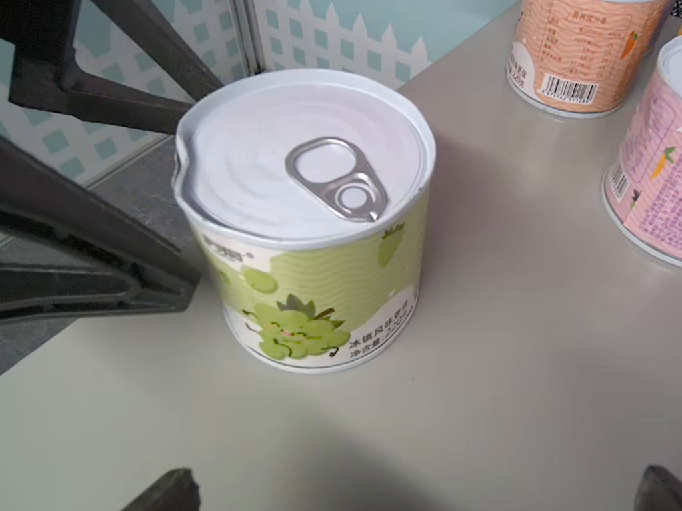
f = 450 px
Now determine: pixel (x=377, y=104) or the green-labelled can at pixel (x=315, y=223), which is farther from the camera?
Pixel (x=377, y=104)

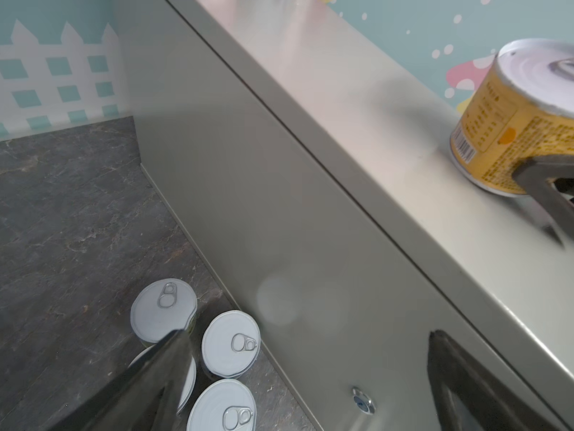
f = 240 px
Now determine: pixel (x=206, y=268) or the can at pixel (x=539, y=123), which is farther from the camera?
Pixel (x=206, y=268)

